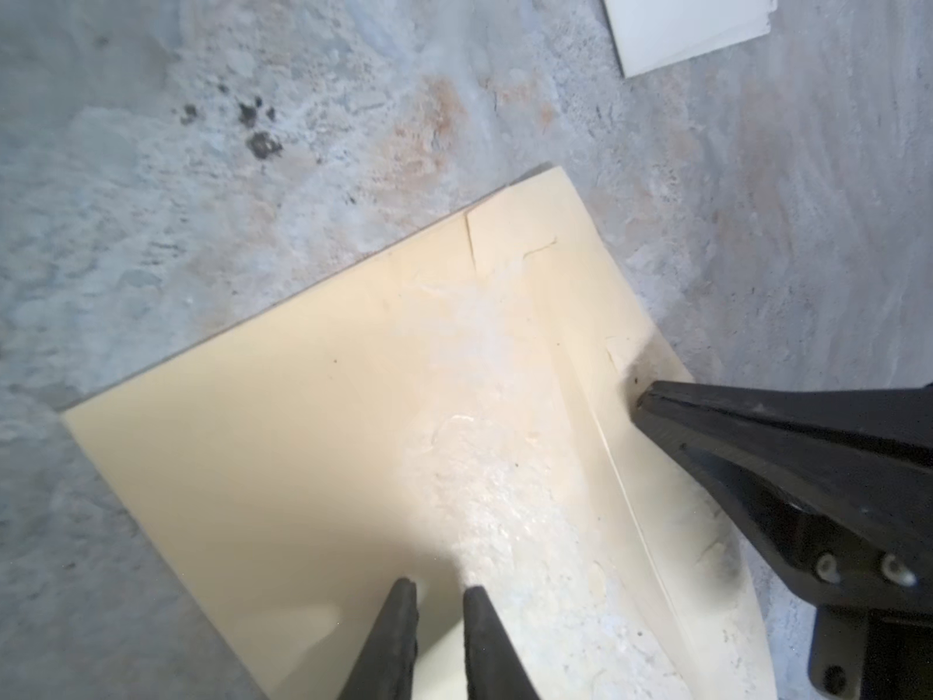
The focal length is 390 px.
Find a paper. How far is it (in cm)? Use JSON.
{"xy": [401, 429], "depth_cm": 9.6}
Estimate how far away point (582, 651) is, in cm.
12.2
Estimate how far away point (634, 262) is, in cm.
13.1
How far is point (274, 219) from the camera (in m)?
0.08
